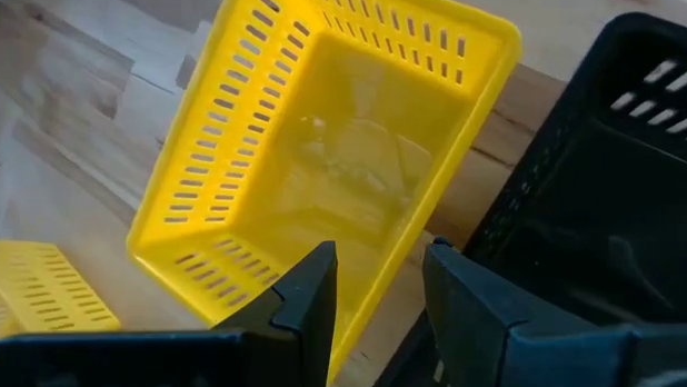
Input: Which one's nearer, pixel (234, 100) or the black basket near (608, 192)?
Output: the black basket near (608, 192)
Input: depth from camera for pixel (608, 70)
A rough figure will do.
Output: roughly 12 centimeters
Input: pixel (43, 156) further than 70 centimeters from cam
(yes/no)
Output: no
Input: I want to know how far the yellow basket near (341, 148) is from the camera. A rough figure will do.
Output: roughly 19 centimeters
